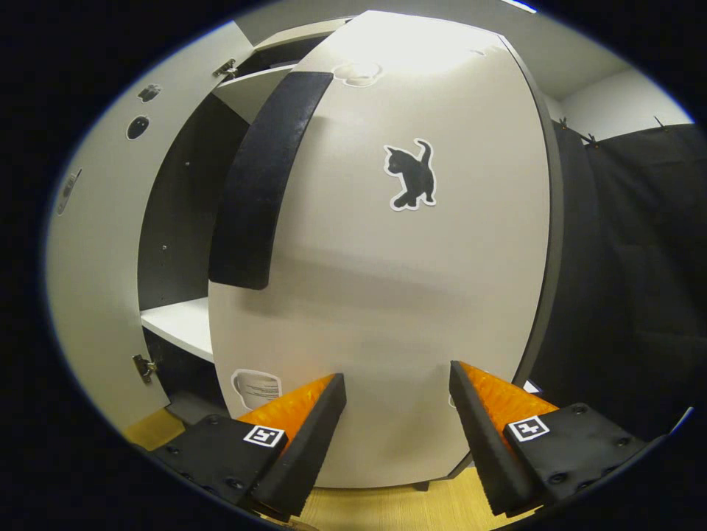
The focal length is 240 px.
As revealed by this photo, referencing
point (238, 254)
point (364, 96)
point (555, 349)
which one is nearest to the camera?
point (238, 254)

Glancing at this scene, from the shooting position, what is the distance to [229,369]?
0.516 feet

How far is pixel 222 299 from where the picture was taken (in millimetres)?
153

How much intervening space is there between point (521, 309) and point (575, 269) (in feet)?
2.486

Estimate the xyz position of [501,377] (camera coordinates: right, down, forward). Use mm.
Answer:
(127, 114, 157)

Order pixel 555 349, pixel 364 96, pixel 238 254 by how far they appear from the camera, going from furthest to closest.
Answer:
pixel 555 349 → pixel 364 96 → pixel 238 254

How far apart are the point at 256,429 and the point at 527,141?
0.305m

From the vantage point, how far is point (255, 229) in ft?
0.392

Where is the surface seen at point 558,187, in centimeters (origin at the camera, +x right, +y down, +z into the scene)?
(19.2, -8.9, 15.0)

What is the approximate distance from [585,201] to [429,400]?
3.374 feet

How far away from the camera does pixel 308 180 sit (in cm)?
15.0

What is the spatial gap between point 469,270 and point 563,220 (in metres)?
0.123

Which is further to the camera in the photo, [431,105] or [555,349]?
[555,349]

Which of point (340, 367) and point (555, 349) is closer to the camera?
point (340, 367)

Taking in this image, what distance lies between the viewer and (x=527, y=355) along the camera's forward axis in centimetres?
15.4

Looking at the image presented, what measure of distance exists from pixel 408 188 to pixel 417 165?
0.022m

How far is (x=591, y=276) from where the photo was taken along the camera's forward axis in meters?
0.535

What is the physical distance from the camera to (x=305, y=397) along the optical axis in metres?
0.111

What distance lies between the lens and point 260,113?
0.110 m

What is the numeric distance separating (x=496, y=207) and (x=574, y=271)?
2.553 feet

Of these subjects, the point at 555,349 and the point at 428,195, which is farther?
the point at 555,349

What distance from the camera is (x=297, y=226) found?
0.496ft

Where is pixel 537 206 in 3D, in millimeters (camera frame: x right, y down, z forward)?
(154, -60, 151)
